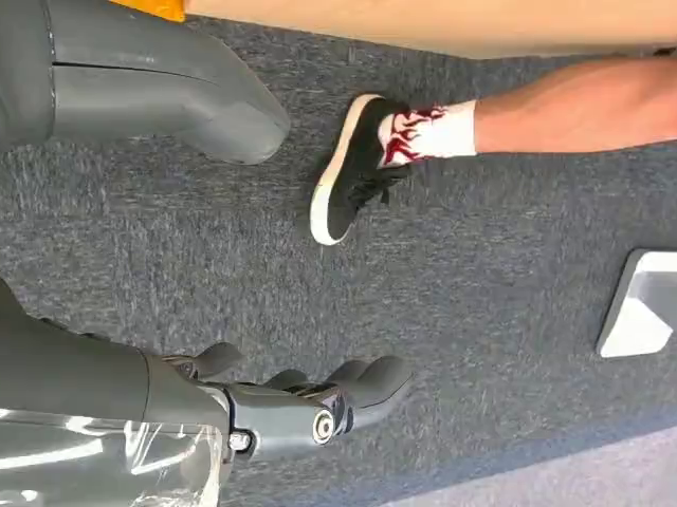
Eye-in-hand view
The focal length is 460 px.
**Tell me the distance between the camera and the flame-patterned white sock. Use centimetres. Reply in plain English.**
The depth of the flame-patterned white sock is 72.5 centimeters.

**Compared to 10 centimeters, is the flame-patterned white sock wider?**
nope

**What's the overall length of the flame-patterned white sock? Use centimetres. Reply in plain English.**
The estimated length of the flame-patterned white sock is 14.9 centimeters.

